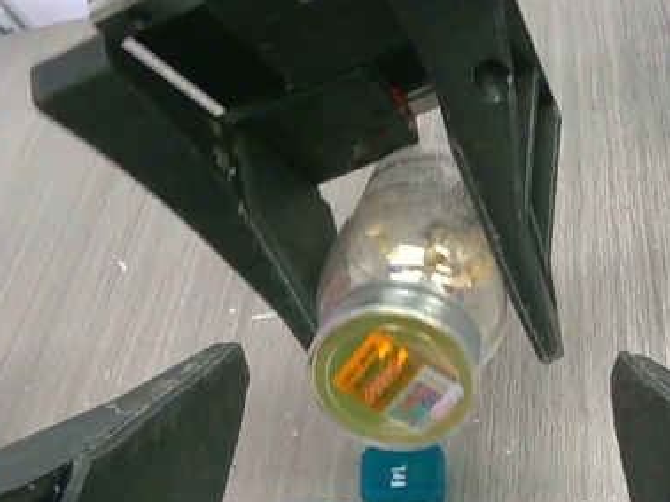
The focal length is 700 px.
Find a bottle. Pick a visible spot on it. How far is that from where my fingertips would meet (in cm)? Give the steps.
Where the fingertips would meet: at (426, 362), depth: about 14.9 cm
Bottle: at (410, 293), depth: about 15.0 cm
Ahead = object depth - fingertip depth = 15.0 - 14.9 = 0.1 cm
Right of the fingertips: about -0.3 cm
Down from the fingertips: about -1.5 cm
Distance = sqrt(ahead^2 + right^2 + down^2) = sqrt(0.1^2 + (-0.3)^2 + (-1.5)^2) = 1.5 cm
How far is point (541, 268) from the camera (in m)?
0.179
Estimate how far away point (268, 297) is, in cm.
18.4
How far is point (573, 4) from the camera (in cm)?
50.6
